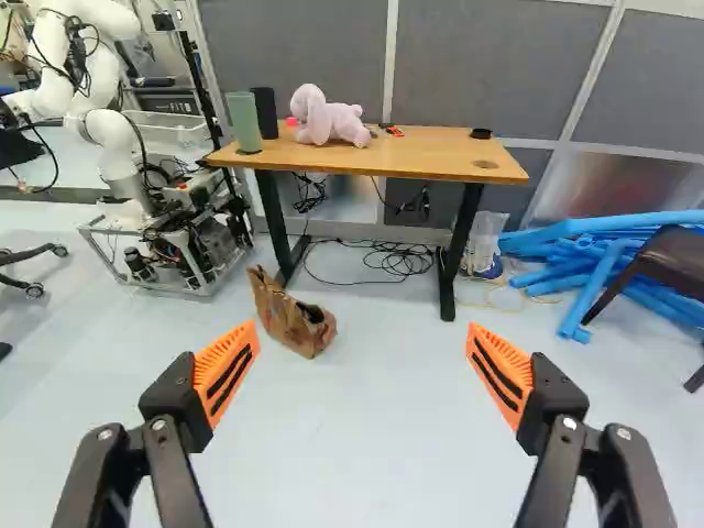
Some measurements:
(1) Say the depth of point <172, 264>. In cm, please. Roughly is fine.
Solution: Roughly 141 cm.
(2) At what distance from the camera does the pink plush toy at pixel <328, 117> appear (cm)? Roughly is fine.
Solution: Roughly 92 cm.
(3) Can you estimate how far the wooden table at pixel <424, 154> is from the bag at pixel <292, 315> (cm)? Roughly is fine.
Solution: Roughly 76 cm.
